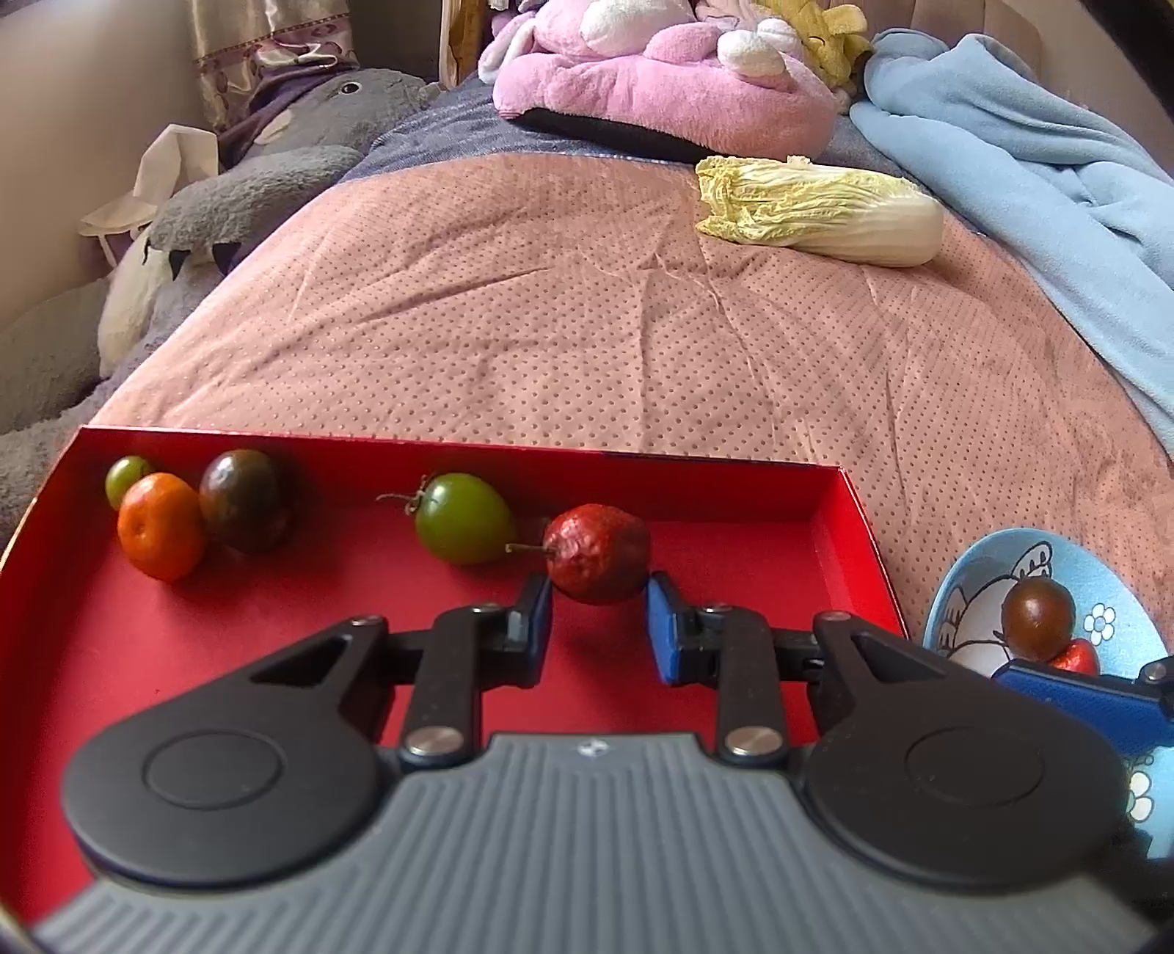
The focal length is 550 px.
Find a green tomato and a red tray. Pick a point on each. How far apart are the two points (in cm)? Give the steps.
Green tomato: at (462, 518), depth ≈ 17.2 cm
Red tray: at (780, 564), depth ≈ 20.3 cm
Offset across the image ≈ 11.8 cm
Depth offset = 20.3 - 17.2 = 3.1 cm
Straight-line distance = √(offset across the image² + depth offset²) = √(11.8² + 3.1²) = 12.2 cm
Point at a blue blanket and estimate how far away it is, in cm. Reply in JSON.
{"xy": [1017, 153], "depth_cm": 52.4}
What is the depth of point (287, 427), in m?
0.217
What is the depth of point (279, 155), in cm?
71.2
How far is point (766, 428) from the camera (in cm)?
25.5
